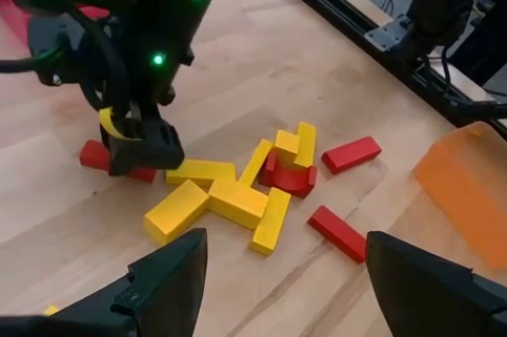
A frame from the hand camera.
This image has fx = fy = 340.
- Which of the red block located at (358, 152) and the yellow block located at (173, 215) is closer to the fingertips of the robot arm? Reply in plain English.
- That would be the yellow block.
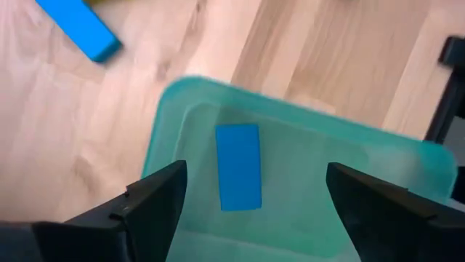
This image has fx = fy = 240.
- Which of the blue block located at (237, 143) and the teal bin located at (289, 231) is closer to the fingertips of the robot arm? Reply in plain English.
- That would be the blue block.
